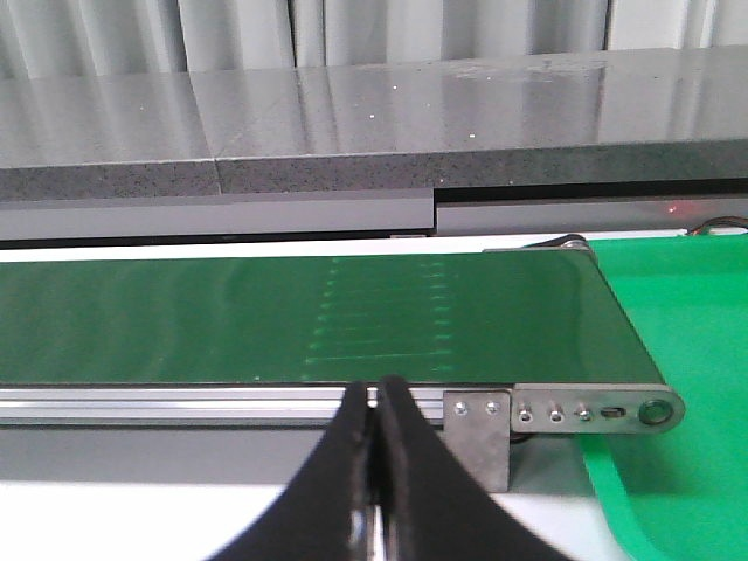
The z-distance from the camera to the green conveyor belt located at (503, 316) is 344 millimeters.
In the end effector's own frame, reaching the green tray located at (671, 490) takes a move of 155 millimeters to the right, 147 millimeters down and 149 millimeters forward.
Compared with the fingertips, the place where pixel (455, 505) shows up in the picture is lower.
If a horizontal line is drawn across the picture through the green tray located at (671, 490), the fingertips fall above it.
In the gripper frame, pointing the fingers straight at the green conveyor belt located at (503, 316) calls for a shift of 75 millimeters to the right and 77 millimeters down.
